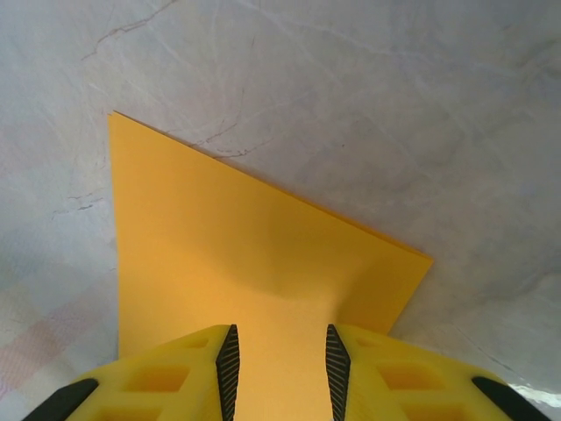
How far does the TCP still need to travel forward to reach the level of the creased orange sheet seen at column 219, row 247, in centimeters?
2.1 cm
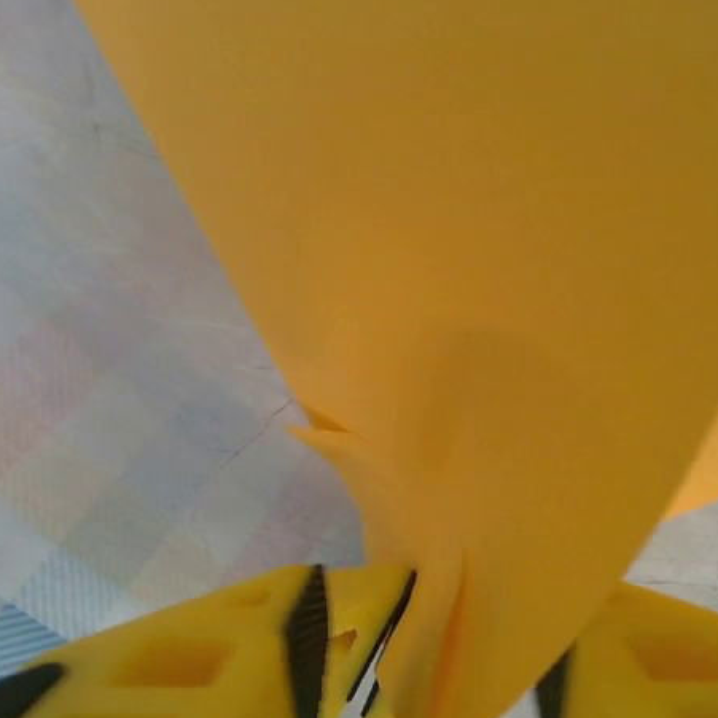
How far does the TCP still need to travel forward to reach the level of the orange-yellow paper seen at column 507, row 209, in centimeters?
1.7 cm
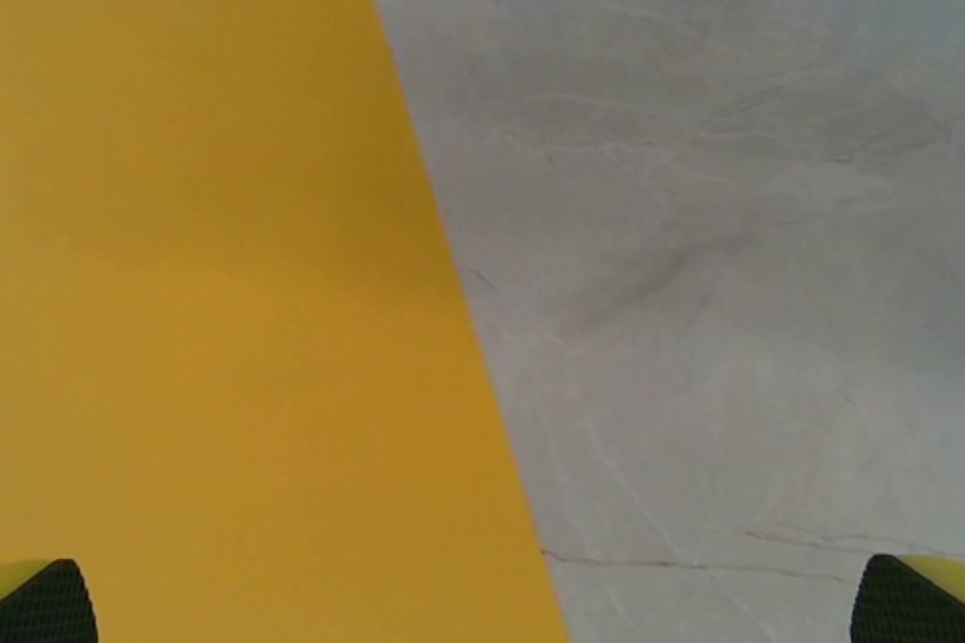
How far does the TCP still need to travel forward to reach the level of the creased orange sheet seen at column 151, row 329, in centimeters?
8.5 cm
